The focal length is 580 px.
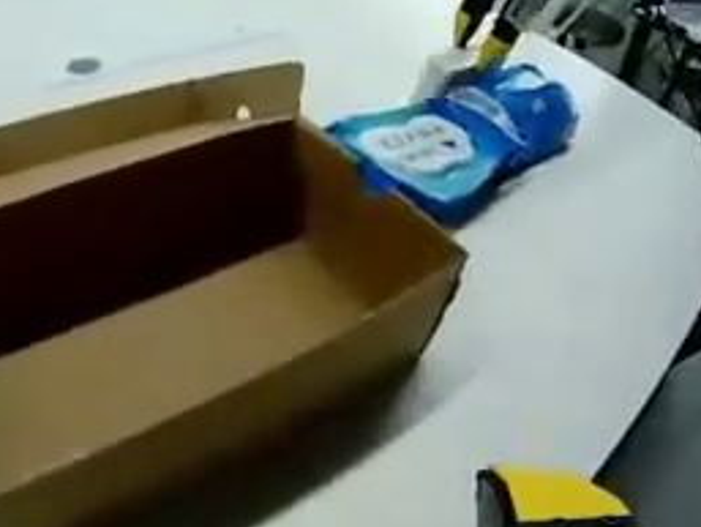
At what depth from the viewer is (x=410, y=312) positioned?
0.963 ft

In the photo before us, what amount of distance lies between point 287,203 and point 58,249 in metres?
0.164

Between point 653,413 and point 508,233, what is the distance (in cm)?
19.1

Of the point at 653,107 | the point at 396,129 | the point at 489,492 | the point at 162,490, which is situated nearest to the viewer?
the point at 489,492

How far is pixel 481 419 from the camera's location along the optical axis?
339 millimetres

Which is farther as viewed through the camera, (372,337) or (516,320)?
(516,320)

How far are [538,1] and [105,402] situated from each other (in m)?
0.497

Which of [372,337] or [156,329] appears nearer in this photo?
[372,337]

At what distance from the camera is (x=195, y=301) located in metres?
0.355

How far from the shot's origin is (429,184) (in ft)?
1.454

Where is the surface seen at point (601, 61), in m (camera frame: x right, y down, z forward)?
(1.135, -0.835, 2.249)

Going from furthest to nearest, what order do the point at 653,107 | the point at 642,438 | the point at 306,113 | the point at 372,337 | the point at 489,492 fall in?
1. the point at 653,107
2. the point at 306,113
3. the point at 642,438
4. the point at 372,337
5. the point at 489,492

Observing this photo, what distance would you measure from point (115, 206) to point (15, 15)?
54.2 cm

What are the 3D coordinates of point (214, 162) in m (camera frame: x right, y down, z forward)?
(-0.083, -0.062, 0.343)

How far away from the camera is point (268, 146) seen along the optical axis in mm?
366

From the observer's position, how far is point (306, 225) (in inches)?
15.78

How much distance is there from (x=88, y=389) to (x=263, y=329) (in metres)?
0.112

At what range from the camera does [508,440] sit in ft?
1.087

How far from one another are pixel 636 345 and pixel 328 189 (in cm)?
26.8

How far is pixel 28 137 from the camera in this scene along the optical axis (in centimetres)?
38.8

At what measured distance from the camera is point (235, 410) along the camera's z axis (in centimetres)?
23.3

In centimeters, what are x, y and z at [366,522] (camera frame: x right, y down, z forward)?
(1.4, 13.4, 28.0)

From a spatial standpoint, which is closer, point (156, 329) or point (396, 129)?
point (156, 329)
